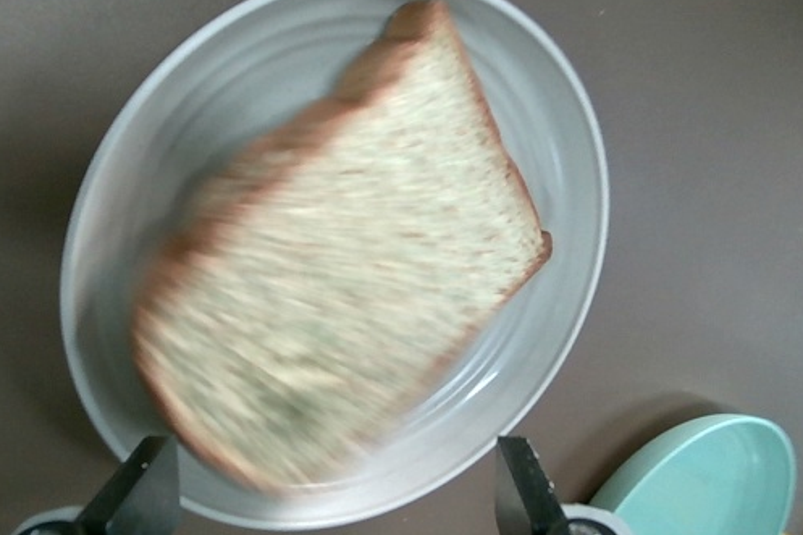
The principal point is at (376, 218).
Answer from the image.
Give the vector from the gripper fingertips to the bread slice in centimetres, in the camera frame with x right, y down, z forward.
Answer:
0.5, -5.5, 2.0
